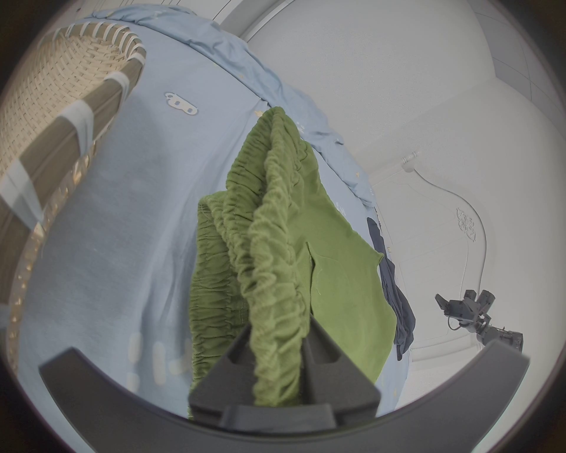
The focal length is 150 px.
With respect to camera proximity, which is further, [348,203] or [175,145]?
[348,203]

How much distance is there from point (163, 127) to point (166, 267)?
135 millimetres

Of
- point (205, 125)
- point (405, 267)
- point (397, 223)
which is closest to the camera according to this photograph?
point (205, 125)

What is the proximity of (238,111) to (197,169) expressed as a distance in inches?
6.86

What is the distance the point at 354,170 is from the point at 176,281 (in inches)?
28.88

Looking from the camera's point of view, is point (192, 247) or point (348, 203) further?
point (348, 203)

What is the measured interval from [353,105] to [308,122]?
1205mm

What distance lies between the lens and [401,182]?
3.233 feet

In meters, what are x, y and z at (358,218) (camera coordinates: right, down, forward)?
(0.274, -0.032, 0.525)

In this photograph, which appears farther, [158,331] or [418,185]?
[418,185]

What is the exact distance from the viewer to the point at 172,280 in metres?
0.077

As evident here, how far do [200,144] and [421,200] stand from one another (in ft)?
4.135

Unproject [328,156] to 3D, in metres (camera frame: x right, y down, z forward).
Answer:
(0.163, -0.254, 0.509)

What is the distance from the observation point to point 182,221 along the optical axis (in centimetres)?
9.6

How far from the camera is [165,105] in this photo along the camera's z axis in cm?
11.6

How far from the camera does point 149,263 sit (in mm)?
69

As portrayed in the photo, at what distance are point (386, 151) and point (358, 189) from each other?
1.051 meters

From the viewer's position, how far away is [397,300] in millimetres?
485

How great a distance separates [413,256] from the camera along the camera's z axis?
763mm

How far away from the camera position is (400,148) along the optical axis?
1.115 meters

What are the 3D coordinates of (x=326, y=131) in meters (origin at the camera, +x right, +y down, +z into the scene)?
(0.165, -0.360, 0.513)

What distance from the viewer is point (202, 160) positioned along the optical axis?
13.0cm

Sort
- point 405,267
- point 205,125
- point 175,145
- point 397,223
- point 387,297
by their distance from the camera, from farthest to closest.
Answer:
point 397,223, point 405,267, point 387,297, point 205,125, point 175,145
